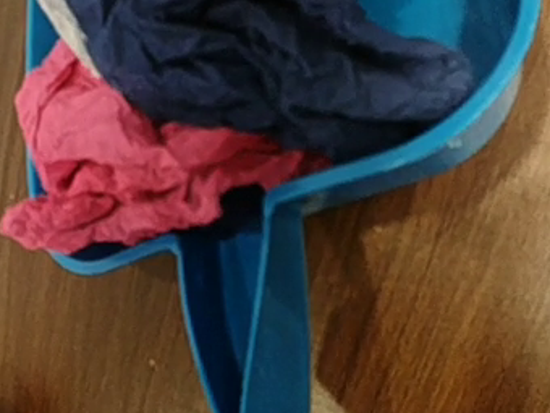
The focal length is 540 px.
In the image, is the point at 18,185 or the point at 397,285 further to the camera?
the point at 18,185

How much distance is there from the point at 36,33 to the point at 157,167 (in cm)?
7.5

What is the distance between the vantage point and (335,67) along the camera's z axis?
0.073 meters

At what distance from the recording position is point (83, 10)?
7.6cm

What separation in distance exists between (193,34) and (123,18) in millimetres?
11

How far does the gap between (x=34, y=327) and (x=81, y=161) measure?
0.299ft

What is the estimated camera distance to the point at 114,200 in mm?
88

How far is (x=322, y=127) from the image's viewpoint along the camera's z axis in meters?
0.077

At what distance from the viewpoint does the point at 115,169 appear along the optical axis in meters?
0.083

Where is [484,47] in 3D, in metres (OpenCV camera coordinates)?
(0.038, -0.028, 0.091)

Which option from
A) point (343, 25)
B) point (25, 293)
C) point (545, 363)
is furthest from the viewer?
point (25, 293)

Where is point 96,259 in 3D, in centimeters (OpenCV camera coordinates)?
(-3.7, 1.1, 10.8)

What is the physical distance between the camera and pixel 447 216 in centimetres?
10.8

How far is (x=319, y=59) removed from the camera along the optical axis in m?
0.073

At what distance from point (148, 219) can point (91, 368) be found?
81mm

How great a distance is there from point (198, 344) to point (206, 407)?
5.4 cm

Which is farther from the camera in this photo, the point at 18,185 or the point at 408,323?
the point at 18,185

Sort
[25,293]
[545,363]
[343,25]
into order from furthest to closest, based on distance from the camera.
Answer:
[25,293] > [545,363] > [343,25]

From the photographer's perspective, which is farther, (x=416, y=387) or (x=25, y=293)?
(x=25, y=293)

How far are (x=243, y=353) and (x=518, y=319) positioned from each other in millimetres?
56

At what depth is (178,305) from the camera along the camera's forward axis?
0.133m

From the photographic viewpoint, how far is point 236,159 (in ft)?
0.274

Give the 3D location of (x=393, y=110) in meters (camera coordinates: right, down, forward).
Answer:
(0.016, -0.013, 0.072)
